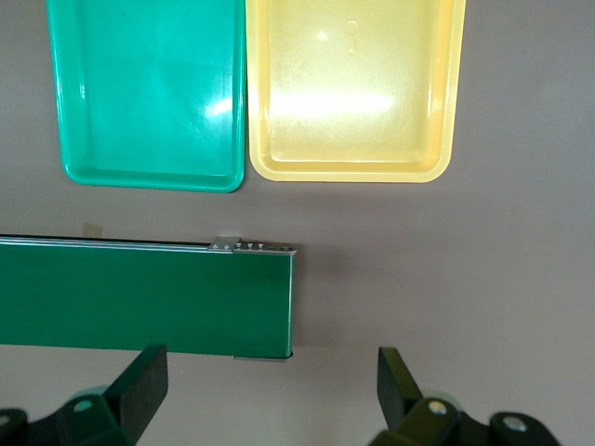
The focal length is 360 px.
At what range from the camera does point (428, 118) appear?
0.481m

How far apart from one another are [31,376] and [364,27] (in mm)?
746

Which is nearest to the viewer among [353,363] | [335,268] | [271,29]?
[271,29]

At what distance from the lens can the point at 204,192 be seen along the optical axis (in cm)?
51.6

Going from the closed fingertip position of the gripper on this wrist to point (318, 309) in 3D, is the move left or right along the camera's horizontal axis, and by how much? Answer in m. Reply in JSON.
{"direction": "right", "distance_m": 0.039}

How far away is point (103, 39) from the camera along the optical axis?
47.4 cm

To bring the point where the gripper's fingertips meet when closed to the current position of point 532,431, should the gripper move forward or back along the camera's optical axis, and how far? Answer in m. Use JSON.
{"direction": "back", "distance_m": 0.072}

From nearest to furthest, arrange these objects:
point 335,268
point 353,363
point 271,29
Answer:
point 271,29, point 335,268, point 353,363

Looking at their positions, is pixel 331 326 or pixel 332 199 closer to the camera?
pixel 332 199

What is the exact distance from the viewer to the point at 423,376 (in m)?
0.571

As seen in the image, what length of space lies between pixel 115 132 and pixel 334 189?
31.6 centimetres

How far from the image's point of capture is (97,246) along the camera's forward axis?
0.470 meters

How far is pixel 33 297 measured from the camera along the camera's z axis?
0.485 metres

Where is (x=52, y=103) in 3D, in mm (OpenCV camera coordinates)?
(-344, -168, 495)

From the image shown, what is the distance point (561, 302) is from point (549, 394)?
0.160m

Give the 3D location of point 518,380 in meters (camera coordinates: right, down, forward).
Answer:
(0.348, 0.249, 0.567)

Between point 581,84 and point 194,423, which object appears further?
point 194,423

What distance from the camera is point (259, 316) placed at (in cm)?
48.5

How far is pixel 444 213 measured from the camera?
51.0cm

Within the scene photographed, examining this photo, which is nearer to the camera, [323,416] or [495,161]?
[495,161]

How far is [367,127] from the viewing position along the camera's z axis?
0.489 m

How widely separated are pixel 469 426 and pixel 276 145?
438 mm

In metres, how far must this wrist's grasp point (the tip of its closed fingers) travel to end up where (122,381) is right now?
0.066

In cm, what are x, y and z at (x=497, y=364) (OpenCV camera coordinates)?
(31.2, 22.1, 56.2)

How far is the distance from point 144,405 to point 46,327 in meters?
0.478

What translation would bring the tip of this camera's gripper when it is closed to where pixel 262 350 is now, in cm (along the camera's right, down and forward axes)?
(-4.1, 11.5, 33.3)

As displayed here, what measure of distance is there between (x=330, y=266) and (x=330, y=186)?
118 mm
